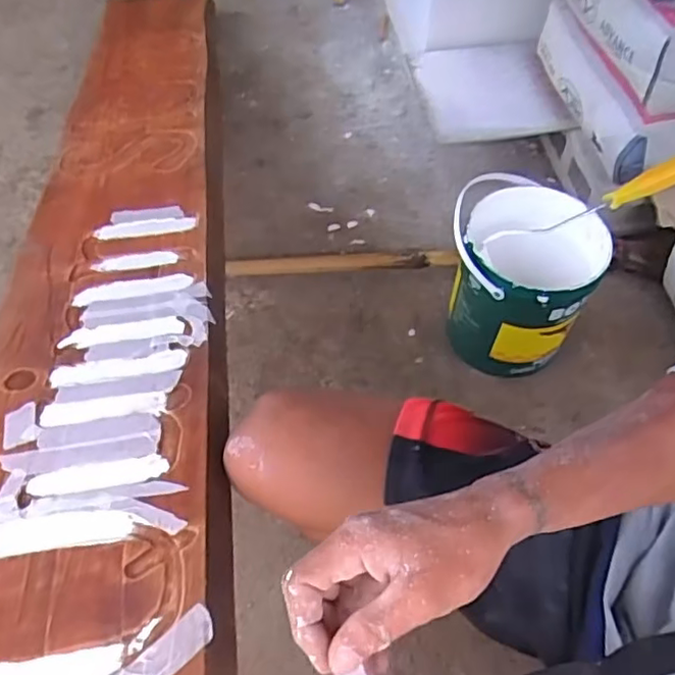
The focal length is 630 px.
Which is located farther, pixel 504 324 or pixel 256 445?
pixel 504 324

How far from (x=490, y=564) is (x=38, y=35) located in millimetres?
1280

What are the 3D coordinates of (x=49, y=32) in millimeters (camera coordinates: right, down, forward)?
(-541, -574, 1189)

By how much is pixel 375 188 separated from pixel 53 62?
2.218 ft

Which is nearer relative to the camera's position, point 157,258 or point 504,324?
point 157,258

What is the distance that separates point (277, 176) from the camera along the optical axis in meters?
1.115

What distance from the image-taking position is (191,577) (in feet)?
1.411

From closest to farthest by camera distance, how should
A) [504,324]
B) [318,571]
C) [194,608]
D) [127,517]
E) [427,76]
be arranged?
1. [318,571]
2. [194,608]
3. [127,517]
4. [504,324]
5. [427,76]

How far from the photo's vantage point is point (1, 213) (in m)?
1.048

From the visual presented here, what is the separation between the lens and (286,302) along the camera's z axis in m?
0.963

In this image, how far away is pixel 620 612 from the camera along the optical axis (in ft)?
1.474

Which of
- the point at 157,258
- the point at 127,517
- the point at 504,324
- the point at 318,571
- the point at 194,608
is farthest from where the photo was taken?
the point at 504,324

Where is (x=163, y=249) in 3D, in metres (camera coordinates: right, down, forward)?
(-0.196, -0.099, 0.712)

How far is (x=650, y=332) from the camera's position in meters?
0.973

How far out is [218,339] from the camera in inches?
24.25

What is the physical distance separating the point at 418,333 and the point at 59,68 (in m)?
0.883

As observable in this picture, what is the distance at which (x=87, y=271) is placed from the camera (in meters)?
0.687

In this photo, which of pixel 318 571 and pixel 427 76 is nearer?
pixel 318 571

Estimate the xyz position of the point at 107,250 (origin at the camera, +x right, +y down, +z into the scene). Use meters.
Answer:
(-0.260, -0.099, 0.716)

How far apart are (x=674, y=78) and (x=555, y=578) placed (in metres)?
0.695

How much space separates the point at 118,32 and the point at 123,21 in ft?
0.224

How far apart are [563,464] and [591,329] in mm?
640

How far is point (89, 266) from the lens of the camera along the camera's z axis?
2.282 ft
